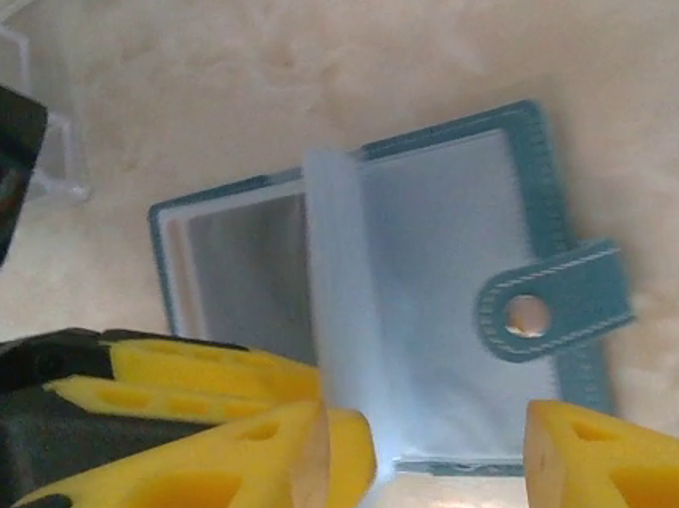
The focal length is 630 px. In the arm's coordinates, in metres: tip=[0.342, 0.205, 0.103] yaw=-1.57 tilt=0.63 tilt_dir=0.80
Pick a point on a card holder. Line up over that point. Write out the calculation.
Card holder: at (415, 266)
Spot straight below the gripper: (567, 323)
Offset right in the picture ≈ -0.050 m
Offset up in the picture ≈ 0.011 m
Picture right, in the arm's axes = (cos(yaw), sin(yaw)) = (cos(-1.57), sin(-1.57)) = (0.001, -1.000)
Picture up, in the arm's axes = (-sin(yaw), cos(yaw)) = (1.000, 0.001)
Move = offset right × picture right + offset up × picture up = -0.050 × (0.001, -1.000) + 0.011 × (1.000, 0.001) = (0.011, 0.050) m
New position = tip + move = (0.342, 0.205) + (0.011, 0.050) = (0.353, 0.255) m
Distance to move = √(0.011² + 0.050²) = 0.051 m
Lined up already (within 0.02 m)? 0.051 ≥ 0.02, so no
